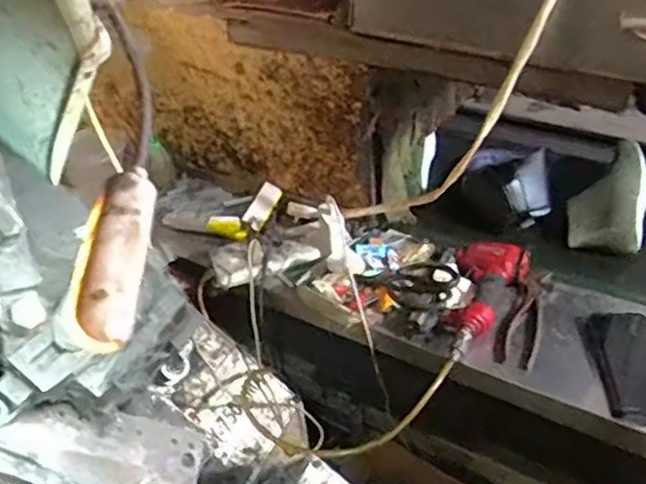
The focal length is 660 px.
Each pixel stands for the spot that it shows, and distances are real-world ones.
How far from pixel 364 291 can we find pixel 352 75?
0.344 metres

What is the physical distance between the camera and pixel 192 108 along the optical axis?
4.089 ft

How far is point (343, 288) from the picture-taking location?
104.9 centimetres

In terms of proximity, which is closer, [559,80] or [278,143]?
[559,80]

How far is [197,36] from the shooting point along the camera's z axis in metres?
1.105

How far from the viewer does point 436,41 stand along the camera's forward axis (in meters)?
0.927

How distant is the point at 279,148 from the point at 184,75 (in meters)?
0.216

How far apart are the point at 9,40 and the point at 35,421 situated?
26.9cm

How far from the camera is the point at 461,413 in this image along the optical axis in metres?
1.383

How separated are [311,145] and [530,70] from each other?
1.346 ft

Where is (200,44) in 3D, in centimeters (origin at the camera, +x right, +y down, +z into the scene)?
(-20.8, -33.5, 111.3)

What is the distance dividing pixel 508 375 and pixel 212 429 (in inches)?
18.27

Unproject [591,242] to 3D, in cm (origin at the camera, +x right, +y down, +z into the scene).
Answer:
(46.4, 0.1, 113.2)

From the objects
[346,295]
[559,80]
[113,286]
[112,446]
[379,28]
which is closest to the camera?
[113,286]

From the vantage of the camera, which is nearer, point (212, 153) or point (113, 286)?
point (113, 286)

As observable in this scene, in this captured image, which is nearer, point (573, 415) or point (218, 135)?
point (573, 415)

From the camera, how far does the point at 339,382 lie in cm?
158.9

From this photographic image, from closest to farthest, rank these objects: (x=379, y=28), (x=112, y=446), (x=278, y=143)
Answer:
(x=112, y=446) < (x=379, y=28) < (x=278, y=143)

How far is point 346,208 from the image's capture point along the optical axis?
1.181 m

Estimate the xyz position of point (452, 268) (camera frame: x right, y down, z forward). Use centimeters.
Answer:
(20.7, 4.2, 105.2)

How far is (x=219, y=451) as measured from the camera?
1.025 metres

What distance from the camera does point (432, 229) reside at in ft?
4.125

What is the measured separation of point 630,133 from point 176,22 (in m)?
0.911
